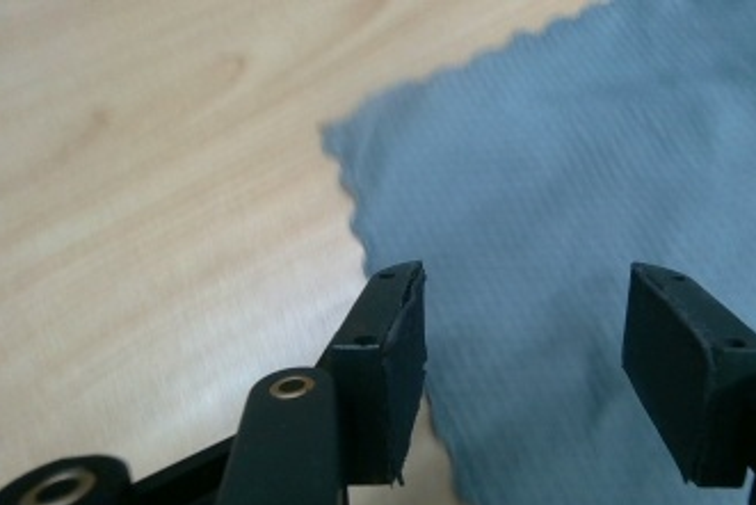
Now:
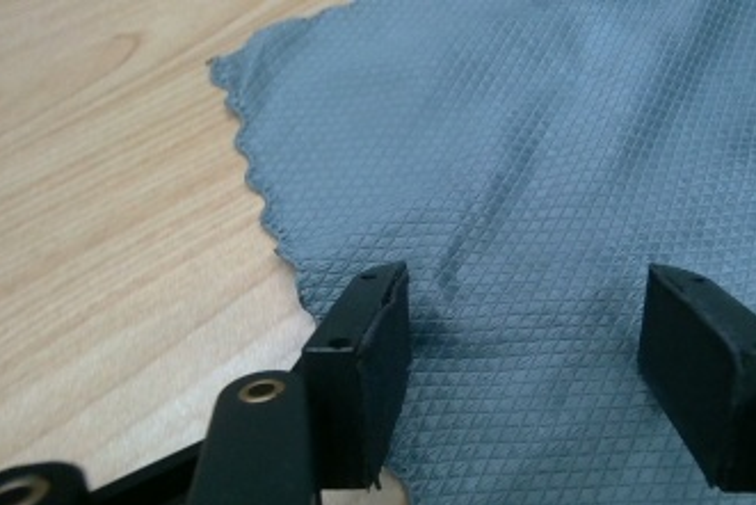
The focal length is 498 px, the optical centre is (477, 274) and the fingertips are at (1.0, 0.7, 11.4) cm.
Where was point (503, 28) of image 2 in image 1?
[629, 109]
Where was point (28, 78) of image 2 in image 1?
[138, 98]
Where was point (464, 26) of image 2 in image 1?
[587, 103]
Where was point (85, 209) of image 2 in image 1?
[197, 238]
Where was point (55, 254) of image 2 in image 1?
[170, 284]
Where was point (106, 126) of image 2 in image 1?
[213, 152]
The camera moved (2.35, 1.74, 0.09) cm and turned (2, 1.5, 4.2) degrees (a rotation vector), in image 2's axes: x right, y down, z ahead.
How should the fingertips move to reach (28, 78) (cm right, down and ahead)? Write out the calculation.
Match in image 1: (138, 98)
Lens distortion: small
With the camera's turn undone = (138, 98) rotated by (-2, -1.5, -4.2) degrees = (111, 140)
Shift in x = 111 - 28 = 83 px
Pixels from centre = 111 - 477 = -366 px
Depth = (focal length * move right - pixels from centre * move ahead) / shift = (498 * 2.35 - (-366) * 0.09) / 83 = (1170.3 - (-32.94)) / 83 = 1203.24 / 83 = 14.5 cm
Right of the camera ~ -13.2 cm
Down from the camera ~ -5.8 cm
Offset = (right, down, depth) - fingertips = (-13.2, -5.8, 14.5) - (1.0, 0.7, 11.4) = (-14.2, -6.5, 3.1) cm
Would closing now pinch that exact spot? no
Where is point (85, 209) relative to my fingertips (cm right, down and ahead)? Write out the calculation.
Match in image 1: (197, 238)
Lens distortion: small
With the camera's turn undone = (197, 238) rotated by (-2, -1.5, -4.2) degrees = (179, 276)
Shift in x = 179 - 85 = 94 px
Pixels from centre = 179 - 477 = -298 px
Depth = (focal length * move right - pixels from centre * move ahead) / shift = (498 * 2.35 - (-298) * 0.09) / 94 = (1170.3 - (-26.82)) / 94 = 1197.12 / 94 = 12.7 cm
Right of the camera = (x - centre x) * depth / focal length = (85 - 477) * 12.7 / 498 = -10.0 cm
Down from the camera = (y - centre y) * depth / focal length = (209 - 274) * 12.7 / 498 = -1.7 cm
Offset = (right, down, depth) - fingertips = (-10.0, -1.7, 12.7) - (1.0, 0.7, 11.4) = (-11.0, -2.4, 1.3) cm
Would closing now pinch that exact spot? no
